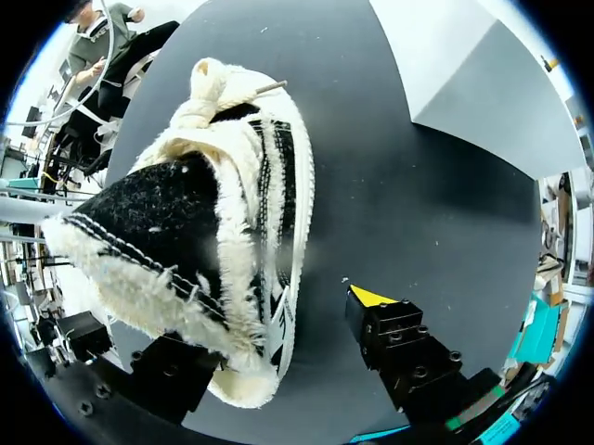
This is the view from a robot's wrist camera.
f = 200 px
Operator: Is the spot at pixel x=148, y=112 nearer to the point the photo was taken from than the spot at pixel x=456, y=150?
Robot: No
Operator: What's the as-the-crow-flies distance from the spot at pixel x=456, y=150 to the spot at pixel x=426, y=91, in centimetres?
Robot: ~7.1cm
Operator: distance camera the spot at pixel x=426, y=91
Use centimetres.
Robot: ~11.0cm
